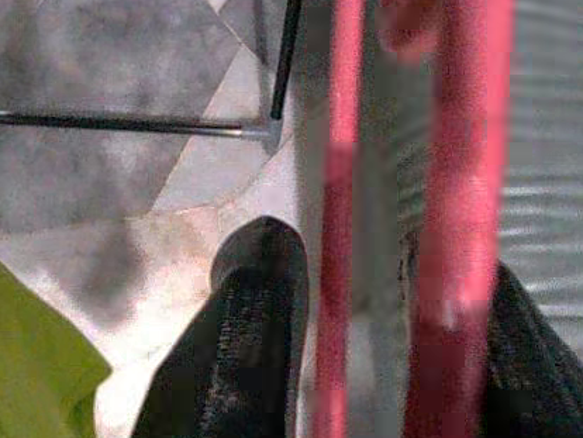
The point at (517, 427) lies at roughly 5.8 cm from the camera.
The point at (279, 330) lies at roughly 6.8 cm from the camera.
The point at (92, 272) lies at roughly 75.4 cm from the camera.
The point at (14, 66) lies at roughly 82.9 cm from the camera.
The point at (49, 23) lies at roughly 86.1 cm from the camera.
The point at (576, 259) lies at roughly 43.3 cm from the camera.
